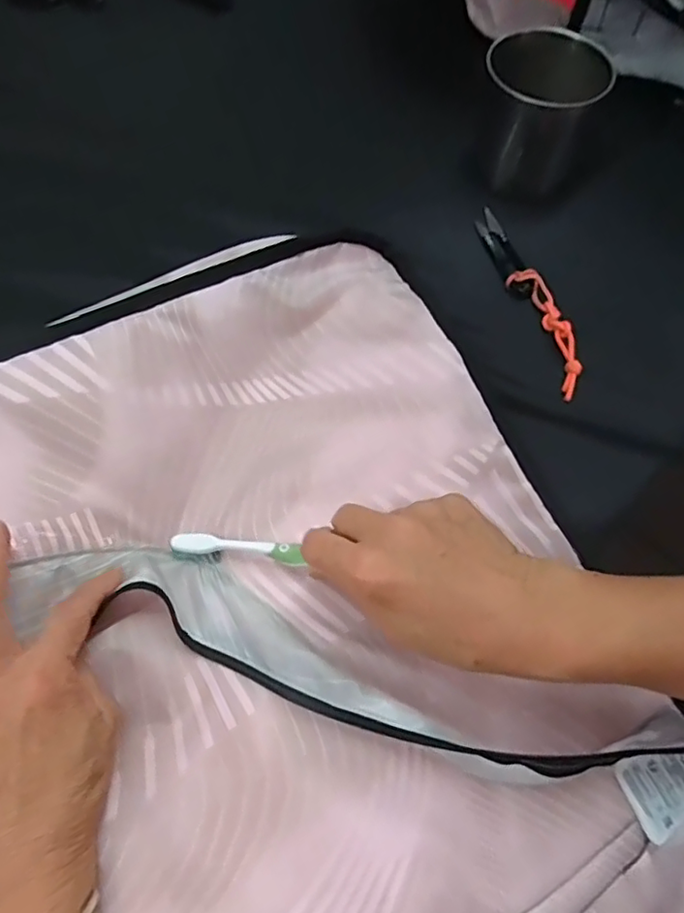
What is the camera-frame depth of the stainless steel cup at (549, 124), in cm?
51.1
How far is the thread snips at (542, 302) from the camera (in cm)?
47.1
